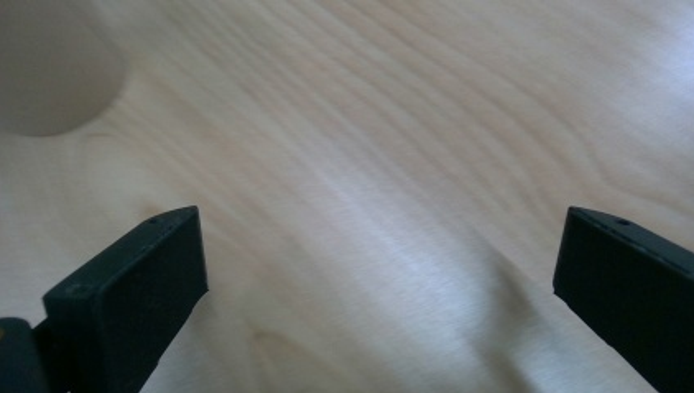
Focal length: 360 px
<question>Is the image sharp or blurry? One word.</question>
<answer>Blurry</answer>
<question>What is the direct line distance between the blurred cup at pixel [51, 69] and pixel [122, 196]?</question>
<answer>Approx. 4.6 cm.</answer>
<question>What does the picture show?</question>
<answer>Two gripper jaws are seen over a wood-grain surface, with part of a rounded, cup-like object in the top left corner.</answer>
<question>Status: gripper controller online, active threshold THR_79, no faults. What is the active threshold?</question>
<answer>THR_79</answer>
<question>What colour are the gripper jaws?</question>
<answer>Black</answer>
<question>At what distance from the camera does pixel [305, 20] appear?</question>
<answer>Approx. 15.9 cm.</answer>
<question>pixel [249, 158] further from lens than pixel [410, 316]
Write 1 for yes and 0 for no.</question>
<answer>1</answer>
<question>Compute the depth of the blurred cup at pixel [51, 69] in camera coordinates.</question>
<answer>Approx. 11.7 cm.</answer>
